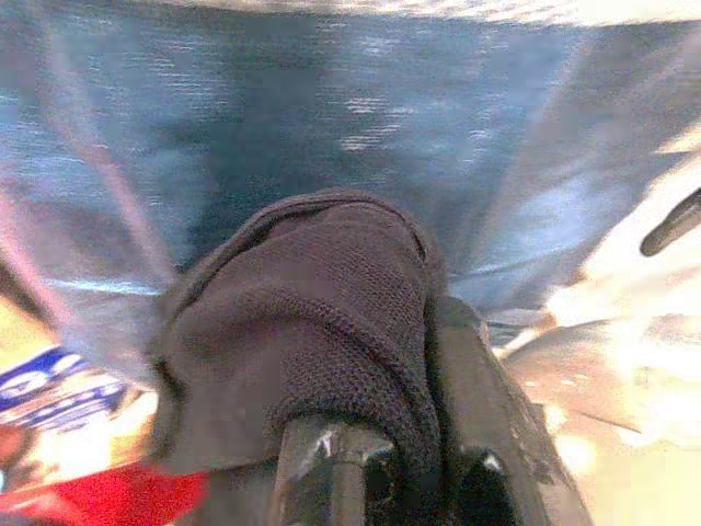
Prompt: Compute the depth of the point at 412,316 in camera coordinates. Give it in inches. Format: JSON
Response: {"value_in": 2.8}

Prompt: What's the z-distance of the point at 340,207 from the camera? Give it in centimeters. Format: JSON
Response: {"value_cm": 10.8}

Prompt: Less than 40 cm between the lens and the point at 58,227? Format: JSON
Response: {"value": true}

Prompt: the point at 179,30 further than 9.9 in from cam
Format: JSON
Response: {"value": false}

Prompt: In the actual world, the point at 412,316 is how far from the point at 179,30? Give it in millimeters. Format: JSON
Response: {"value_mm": 169}

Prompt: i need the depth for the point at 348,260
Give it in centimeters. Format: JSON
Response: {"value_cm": 7.6}

